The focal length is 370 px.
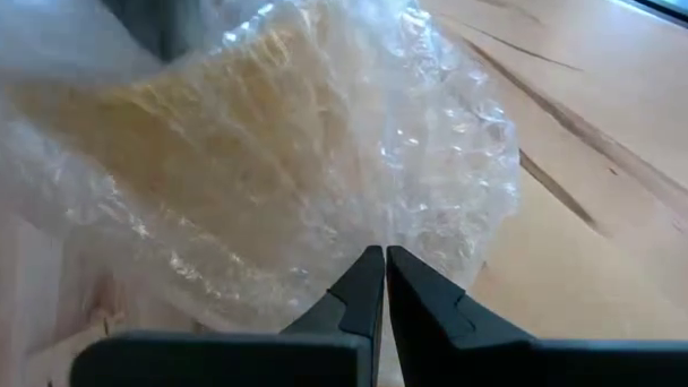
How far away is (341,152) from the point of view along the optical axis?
0.504 feet

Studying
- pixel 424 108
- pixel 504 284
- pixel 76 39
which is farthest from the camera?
pixel 76 39

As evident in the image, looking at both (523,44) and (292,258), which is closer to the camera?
(292,258)

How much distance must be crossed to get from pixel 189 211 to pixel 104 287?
1.78 inches

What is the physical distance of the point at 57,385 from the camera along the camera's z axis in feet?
0.422

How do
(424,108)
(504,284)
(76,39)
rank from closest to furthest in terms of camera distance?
(504,284) → (424,108) → (76,39)

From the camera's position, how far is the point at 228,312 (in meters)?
0.129

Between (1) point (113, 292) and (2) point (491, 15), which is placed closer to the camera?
(1) point (113, 292)

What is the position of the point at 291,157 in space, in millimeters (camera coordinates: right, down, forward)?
(-22, -15, 153)

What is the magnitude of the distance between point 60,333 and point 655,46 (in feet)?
1.041

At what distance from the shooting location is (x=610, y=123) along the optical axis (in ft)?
0.559

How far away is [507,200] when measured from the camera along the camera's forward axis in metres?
0.150

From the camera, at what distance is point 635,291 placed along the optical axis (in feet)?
0.405

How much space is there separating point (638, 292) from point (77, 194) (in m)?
0.222

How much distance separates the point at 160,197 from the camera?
0.503 ft

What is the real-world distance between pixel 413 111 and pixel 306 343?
147 mm

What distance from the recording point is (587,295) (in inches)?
4.91

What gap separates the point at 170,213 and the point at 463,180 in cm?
12.1

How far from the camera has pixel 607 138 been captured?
16.5 centimetres

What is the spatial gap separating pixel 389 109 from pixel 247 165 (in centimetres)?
6.8

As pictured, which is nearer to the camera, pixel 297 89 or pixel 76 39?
pixel 297 89

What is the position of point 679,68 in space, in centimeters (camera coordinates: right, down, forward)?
(17.5, -6.5, 18.7)

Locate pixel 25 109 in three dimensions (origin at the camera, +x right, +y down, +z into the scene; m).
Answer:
(-0.158, -0.042, 0.184)
